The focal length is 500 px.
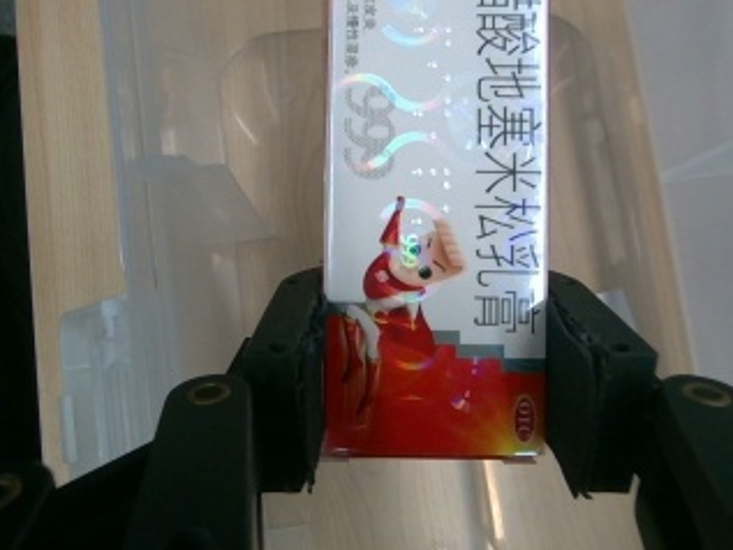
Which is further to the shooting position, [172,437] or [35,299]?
[35,299]

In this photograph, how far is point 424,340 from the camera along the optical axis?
0.292 feet

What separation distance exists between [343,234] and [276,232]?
13.5cm

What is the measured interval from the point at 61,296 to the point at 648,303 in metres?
0.256

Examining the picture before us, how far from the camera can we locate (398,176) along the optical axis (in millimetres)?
90

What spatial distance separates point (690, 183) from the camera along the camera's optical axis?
23.1 centimetres

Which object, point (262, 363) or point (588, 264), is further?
point (588, 264)

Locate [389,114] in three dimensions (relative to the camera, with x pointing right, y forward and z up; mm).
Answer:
(4, 90, 29)

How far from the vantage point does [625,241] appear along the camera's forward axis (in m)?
0.227

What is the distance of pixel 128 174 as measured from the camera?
22.1 centimetres

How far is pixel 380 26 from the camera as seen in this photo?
0.091 meters

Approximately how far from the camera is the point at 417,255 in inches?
3.52

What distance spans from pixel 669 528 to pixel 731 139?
0.789 feet

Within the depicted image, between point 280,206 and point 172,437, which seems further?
point 280,206

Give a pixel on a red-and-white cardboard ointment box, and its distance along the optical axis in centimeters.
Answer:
(433,229), 8.9 centimeters

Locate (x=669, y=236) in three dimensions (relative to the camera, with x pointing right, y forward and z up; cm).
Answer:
(14.1, 22.8, 1.8)

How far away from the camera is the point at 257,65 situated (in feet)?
0.746

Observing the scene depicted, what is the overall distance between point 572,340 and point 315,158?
168 mm
